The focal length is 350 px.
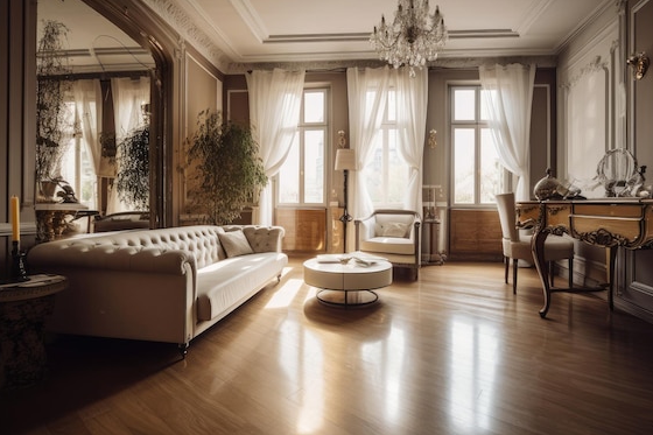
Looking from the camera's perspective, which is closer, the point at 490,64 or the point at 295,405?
the point at 295,405

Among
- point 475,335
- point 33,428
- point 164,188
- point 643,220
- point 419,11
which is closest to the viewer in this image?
point 33,428

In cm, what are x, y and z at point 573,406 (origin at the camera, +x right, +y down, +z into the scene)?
(100, 76, 139)

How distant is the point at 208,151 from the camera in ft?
12.8

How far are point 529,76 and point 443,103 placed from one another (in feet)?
3.66

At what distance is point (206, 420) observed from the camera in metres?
1.34

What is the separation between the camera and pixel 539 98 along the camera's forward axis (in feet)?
14.8

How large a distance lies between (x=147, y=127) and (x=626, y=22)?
433 cm

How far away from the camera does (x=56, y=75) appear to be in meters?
2.17

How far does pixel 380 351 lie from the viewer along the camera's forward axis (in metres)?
1.93

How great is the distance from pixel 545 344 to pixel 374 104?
3.51 meters

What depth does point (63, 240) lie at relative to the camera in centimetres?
206

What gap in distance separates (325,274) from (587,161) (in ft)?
10.7

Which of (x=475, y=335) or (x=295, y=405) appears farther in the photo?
(x=475, y=335)

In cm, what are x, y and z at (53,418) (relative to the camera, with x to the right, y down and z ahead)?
(-104, 77, 137)

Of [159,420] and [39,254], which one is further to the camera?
[39,254]

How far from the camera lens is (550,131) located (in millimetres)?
4467

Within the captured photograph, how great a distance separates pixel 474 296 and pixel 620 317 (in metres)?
1.01

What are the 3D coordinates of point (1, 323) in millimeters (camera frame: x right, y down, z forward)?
(-1431, 467, 1584)

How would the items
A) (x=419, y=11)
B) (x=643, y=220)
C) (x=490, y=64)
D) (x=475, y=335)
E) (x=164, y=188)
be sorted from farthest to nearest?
(x=490, y=64), (x=164, y=188), (x=419, y=11), (x=475, y=335), (x=643, y=220)

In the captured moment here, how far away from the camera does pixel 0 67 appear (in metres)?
1.88

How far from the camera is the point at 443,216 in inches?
185

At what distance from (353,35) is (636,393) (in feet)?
13.5
